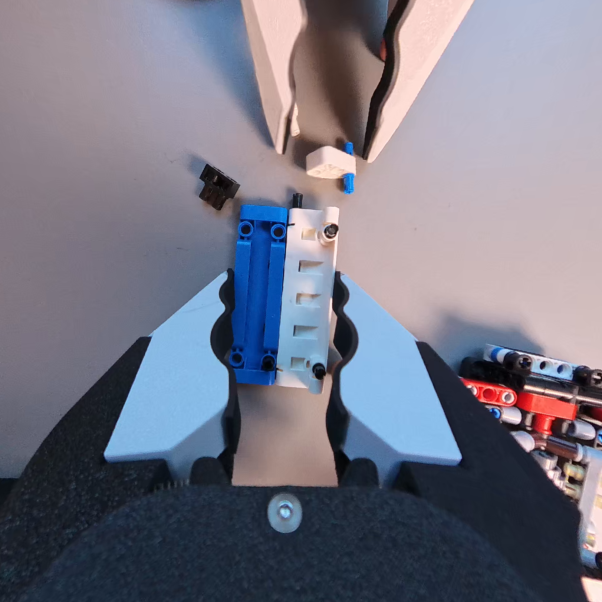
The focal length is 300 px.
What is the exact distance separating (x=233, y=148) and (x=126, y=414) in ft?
0.44

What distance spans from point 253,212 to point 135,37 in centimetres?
10.8

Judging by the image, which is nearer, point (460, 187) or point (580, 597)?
point (580, 597)

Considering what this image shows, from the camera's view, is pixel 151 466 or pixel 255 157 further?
pixel 255 157

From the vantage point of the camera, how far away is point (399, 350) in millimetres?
90

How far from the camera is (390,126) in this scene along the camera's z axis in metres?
0.13

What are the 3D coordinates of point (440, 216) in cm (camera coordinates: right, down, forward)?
(7.1, -4.3, 15.7)

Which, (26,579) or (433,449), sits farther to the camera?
(433,449)

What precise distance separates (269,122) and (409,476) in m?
0.14

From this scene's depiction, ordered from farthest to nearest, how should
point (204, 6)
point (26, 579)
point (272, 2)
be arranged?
point (204, 6) > point (272, 2) > point (26, 579)

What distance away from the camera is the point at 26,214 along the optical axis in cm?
14.8

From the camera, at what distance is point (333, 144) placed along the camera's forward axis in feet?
0.51

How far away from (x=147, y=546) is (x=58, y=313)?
0.495ft

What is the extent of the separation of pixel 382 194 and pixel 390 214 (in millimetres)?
11

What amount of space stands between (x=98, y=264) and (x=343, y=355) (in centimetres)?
13.3

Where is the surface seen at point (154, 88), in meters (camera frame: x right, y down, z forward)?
(-0.075, -0.108, 0.149)

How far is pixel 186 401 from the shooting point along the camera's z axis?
71mm

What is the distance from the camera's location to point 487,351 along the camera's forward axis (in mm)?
150

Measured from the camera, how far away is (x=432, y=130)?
156 millimetres

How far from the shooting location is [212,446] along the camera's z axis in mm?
69

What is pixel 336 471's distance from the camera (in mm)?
155

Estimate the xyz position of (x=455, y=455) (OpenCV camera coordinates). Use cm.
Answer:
(3.2, 3.2, 6.3)

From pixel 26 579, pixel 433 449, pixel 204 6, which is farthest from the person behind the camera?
pixel 204 6
